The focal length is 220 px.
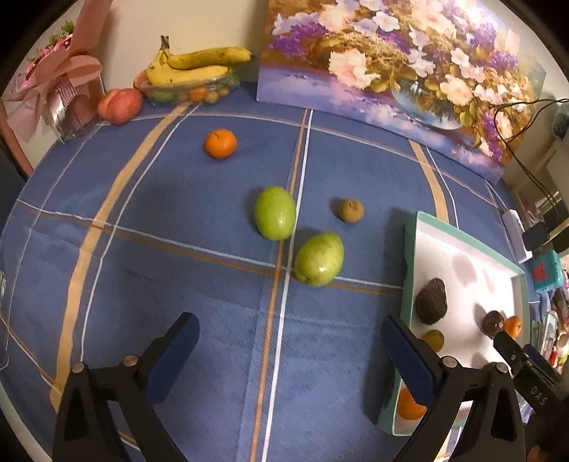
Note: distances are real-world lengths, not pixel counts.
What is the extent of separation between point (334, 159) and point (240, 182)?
12.7 centimetres

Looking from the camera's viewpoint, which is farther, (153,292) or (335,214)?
(335,214)

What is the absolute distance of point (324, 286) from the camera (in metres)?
0.196

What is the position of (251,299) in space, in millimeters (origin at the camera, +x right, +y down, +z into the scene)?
(-31, 43, 183)

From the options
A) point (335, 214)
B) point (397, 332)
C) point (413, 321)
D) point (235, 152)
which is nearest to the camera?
point (397, 332)

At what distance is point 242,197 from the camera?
8.84 inches

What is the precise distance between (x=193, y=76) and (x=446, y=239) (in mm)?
461

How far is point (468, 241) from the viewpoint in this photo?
218 millimetres

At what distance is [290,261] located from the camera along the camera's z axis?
0.202m

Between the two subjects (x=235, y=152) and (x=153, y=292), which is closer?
(x=153, y=292)

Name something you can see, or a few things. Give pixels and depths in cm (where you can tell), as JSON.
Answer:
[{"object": "bench", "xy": [177, 269], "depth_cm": 18.4}, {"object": "cream wall", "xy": [198, 25]}, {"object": "table", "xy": [160, 228], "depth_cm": 19.9}, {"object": "orange", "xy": [220, 143], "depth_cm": 22.6}]

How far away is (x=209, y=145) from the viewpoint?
228mm

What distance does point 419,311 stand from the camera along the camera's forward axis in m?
0.174

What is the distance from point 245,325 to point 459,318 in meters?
0.243

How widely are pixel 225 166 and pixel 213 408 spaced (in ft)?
0.831

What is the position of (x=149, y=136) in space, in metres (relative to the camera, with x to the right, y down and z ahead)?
(-0.217, -0.178, 0.257)

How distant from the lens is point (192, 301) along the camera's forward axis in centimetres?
17.5

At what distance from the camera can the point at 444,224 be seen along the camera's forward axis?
214 millimetres
